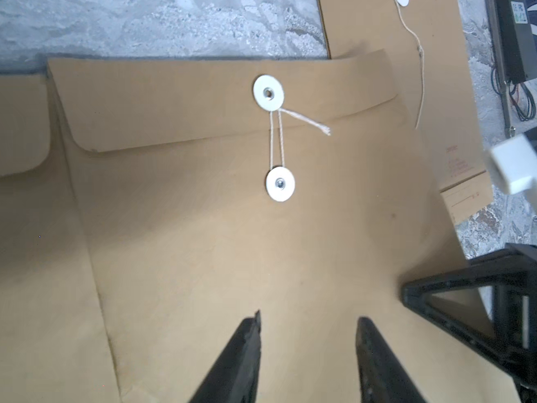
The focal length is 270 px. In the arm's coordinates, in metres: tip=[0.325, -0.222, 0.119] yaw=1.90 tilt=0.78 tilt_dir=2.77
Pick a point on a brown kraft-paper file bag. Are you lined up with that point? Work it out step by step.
Brown kraft-paper file bag: at (203, 252)
Going straight down, the gripper lands at: (224, 276)
Gap right in the picture ≈ -0.013 m
Gap up in the picture ≈ 0.015 m
Picture right, in the arm's axes = (cos(yaw), sin(yaw)) = (cos(1.90), sin(1.90)) = (-0.323, 0.946)
Picture up, in the arm's axes = (-sin(yaw), cos(yaw)) = (-0.946, -0.323)
Move = gap right * picture right + gap up * picture up = -0.013 * (-0.323, 0.946) + 0.015 * (-0.946, -0.323) = (-0.010, -0.017) m
Target = tip + move = (0.325, -0.222) + (-0.010, -0.017) = (0.315, -0.239) m
Distance to move = sqrt((-0.010)^2 + (-0.017)^2) = 0.01972 m
Lined up (within 0.02 m)? 0.01972 < 0.02, so yes
